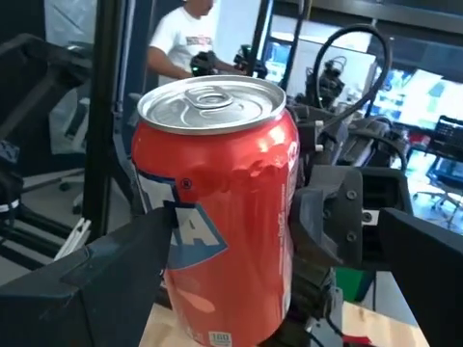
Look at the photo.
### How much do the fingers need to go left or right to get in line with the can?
2.1 cm to the left.

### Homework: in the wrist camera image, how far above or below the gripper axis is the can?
2.9 cm up.

